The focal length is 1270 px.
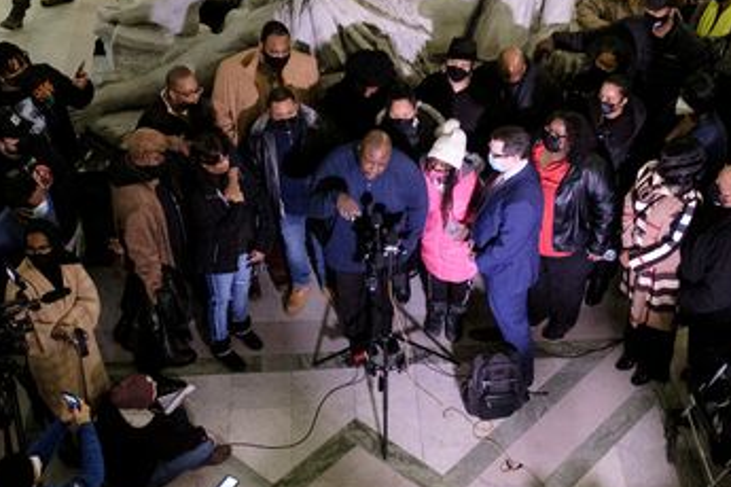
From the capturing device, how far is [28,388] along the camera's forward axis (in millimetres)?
5808

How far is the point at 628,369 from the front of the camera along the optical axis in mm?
6380

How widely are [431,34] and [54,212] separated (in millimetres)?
2253

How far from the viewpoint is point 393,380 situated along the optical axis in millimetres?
6387

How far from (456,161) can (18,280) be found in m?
1.95

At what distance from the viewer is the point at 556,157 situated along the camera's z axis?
18.4ft

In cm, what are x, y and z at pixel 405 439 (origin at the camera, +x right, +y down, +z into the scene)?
(19, 94, 608)

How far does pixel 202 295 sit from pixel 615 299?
2218 millimetres

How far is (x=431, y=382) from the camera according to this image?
6.35m

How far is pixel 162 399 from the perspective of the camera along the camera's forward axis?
5.71 m

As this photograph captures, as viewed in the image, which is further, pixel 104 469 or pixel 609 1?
pixel 609 1

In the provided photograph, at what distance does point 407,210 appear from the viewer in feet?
18.8

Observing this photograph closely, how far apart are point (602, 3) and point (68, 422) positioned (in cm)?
388

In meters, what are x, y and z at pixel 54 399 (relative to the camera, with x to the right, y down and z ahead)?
(-1.37, 0.68, 5.59)

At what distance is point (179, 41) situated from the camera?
748 centimetres

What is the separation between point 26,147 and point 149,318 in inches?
39.0

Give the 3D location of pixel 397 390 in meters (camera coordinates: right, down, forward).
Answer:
(0.16, 0.74, 6.33)

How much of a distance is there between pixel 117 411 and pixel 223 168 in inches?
45.6

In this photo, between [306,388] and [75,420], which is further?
[306,388]

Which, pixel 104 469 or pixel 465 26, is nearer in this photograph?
pixel 104 469

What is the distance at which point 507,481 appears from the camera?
5.87m
